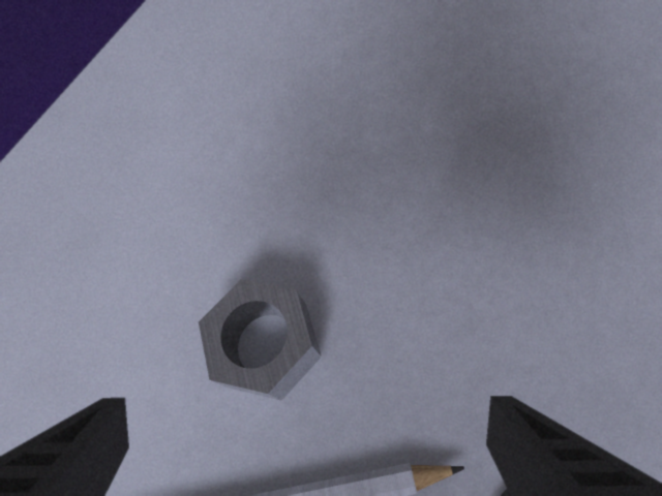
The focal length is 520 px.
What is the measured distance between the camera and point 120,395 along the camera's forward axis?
21.0 cm

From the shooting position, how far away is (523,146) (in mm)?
225

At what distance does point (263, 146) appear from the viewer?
24.6 cm

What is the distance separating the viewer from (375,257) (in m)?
0.216

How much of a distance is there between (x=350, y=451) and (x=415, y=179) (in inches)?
4.48

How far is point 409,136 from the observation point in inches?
9.29

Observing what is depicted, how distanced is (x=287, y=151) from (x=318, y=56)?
5.6cm

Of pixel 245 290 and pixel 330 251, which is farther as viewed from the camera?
pixel 330 251

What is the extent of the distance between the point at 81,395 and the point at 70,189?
10.0 cm

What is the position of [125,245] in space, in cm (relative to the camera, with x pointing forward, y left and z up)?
(23.7, 9.3, 0.1)

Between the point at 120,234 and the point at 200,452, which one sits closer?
the point at 200,452

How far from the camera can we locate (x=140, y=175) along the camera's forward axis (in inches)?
9.86

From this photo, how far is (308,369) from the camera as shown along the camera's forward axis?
20.1cm

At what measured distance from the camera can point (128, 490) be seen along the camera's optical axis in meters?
0.195

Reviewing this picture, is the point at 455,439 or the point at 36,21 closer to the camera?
the point at 455,439

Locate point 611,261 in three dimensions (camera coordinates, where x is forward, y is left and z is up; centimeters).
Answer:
(20.1, -10.8, -0.5)

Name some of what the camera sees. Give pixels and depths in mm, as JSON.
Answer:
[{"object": "nut", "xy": [235, 321], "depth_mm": 202}]

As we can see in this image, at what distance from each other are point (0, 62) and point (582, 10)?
1.758m
